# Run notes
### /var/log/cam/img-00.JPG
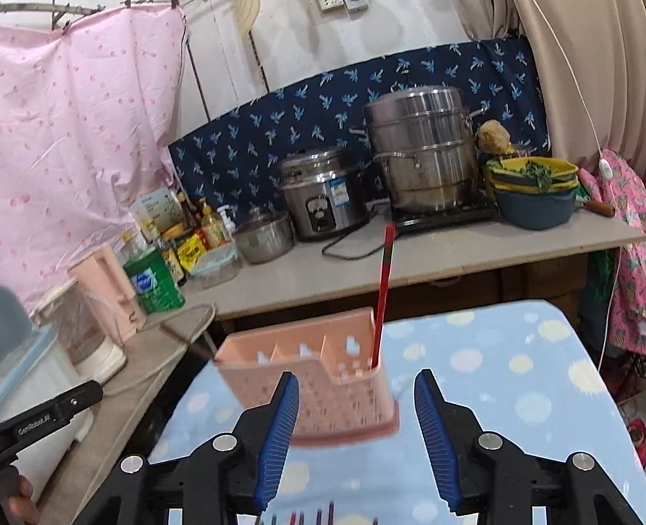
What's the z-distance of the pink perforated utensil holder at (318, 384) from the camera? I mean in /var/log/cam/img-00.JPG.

It's about 31.8 cm away.

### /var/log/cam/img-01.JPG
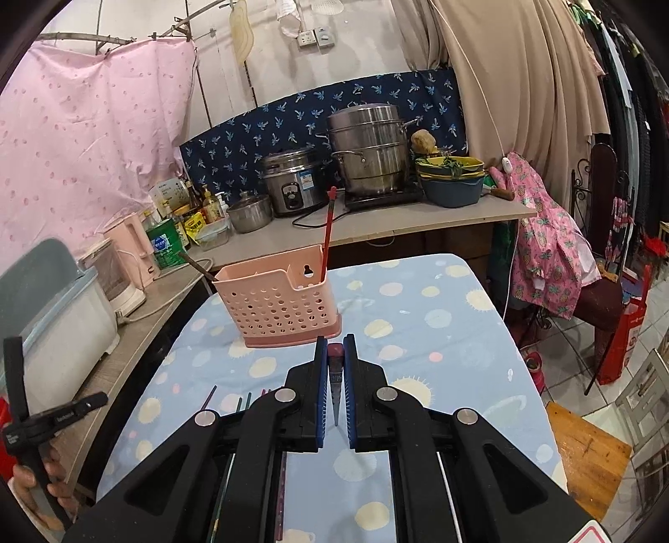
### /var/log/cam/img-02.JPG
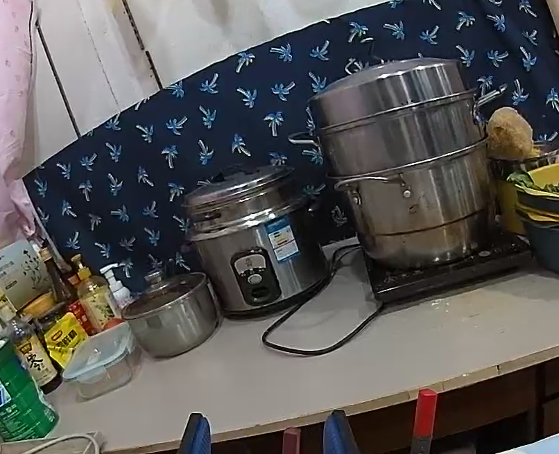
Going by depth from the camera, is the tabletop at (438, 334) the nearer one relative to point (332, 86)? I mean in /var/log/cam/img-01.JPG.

yes

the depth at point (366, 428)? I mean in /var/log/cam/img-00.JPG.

Looks like 34.2 cm.

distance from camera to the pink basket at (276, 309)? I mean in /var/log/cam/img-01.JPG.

It's about 40.6 cm away.

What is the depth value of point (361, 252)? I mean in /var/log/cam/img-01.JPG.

About 78.9 cm.

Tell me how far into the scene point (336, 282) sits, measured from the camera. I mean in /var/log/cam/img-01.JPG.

It's 58.6 cm away.

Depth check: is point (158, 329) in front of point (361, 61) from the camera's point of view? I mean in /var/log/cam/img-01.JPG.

yes

